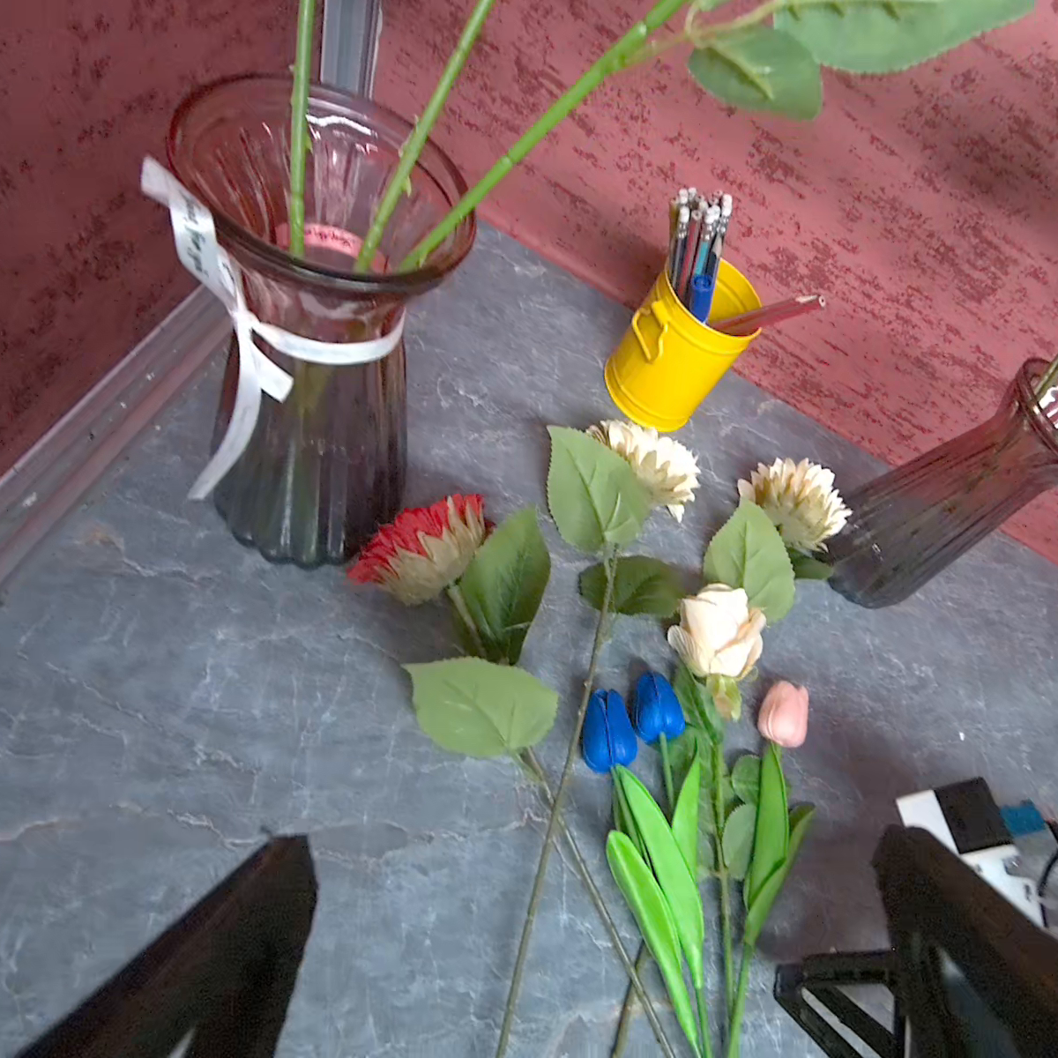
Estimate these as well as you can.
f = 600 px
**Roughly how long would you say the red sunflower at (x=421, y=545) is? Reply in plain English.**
I'd guess 6.7 cm.

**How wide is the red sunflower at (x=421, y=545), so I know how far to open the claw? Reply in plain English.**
I'd estimate 4.7 cm.

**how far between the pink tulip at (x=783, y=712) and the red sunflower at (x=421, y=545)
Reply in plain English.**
Roughly 27.3 cm in a straight line.

